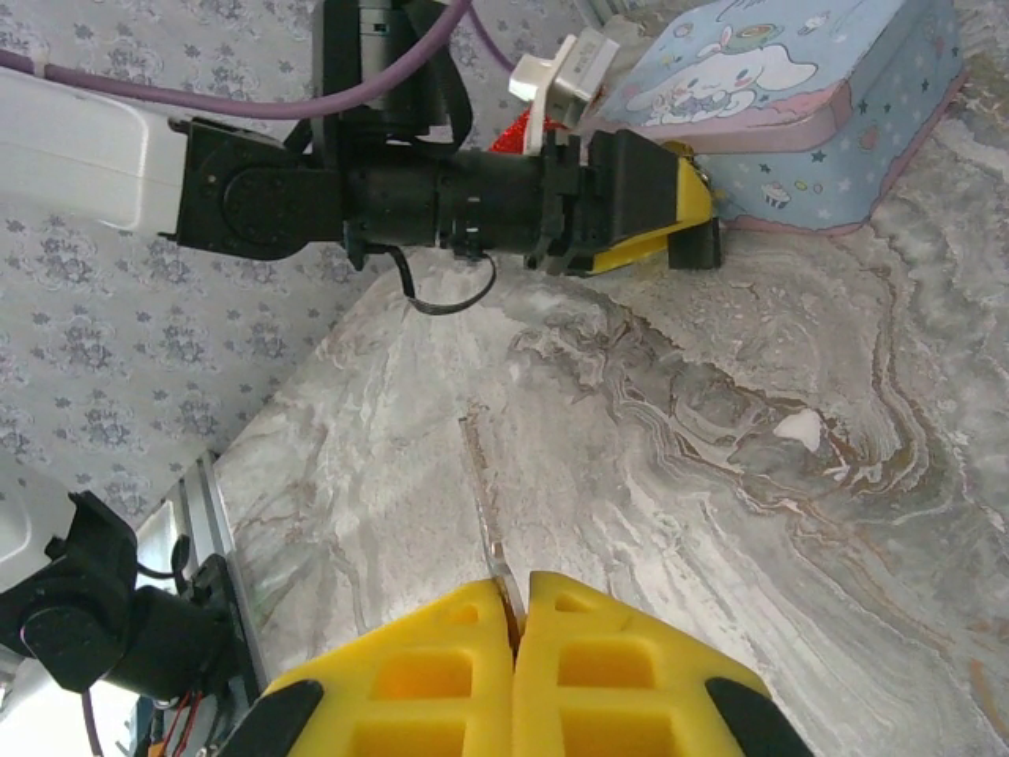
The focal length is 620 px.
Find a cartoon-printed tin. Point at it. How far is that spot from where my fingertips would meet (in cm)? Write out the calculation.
Where the fingertips would meet: pixel (513, 612), depth ≈ 9.3 cm
Cartoon-printed tin: pixel (804, 103), depth ≈ 28.1 cm
Forward = object depth - fingertip depth = 28.1 - 9.3 = 18.8 cm
Right of the fingertips ≈ 13.6 cm
Down from the fingertips ≈ -16.3 cm
Straight-line distance = √(forward² + right² + down²) = √(18.8² + 13.6² + (-16.3)²) = 28.4 cm
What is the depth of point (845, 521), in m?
0.234
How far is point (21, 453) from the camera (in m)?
0.612
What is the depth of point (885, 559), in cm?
21.8
